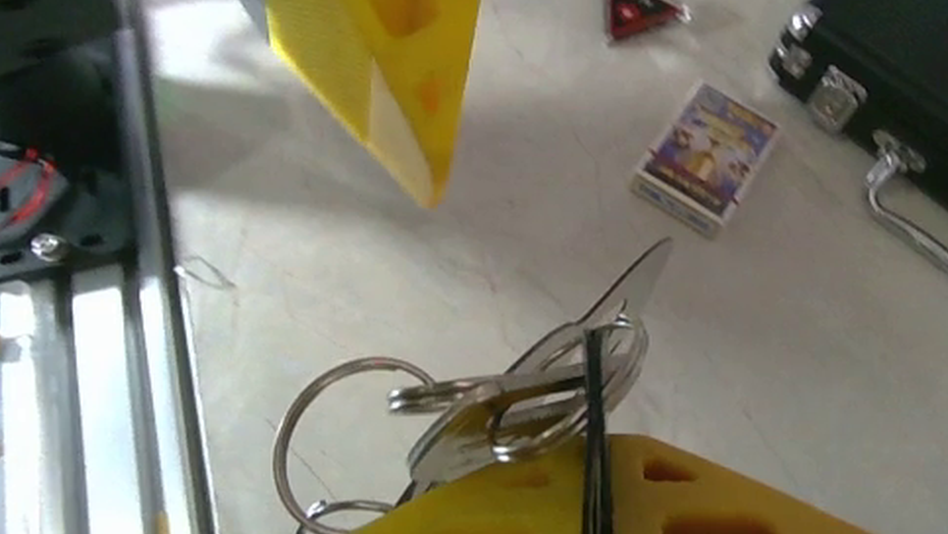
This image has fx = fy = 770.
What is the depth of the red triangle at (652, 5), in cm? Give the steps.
Real size: about 4.8 cm
Opposite edges: (609, 5), (678, 5)
Size in pixels = 678 - 609 = 69 px
Distance = focal length * real size / size in pixels = 770 * 4.8 / 69 = 53.6 cm
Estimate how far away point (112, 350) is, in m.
0.366
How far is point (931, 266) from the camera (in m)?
0.465
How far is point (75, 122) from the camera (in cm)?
39.3
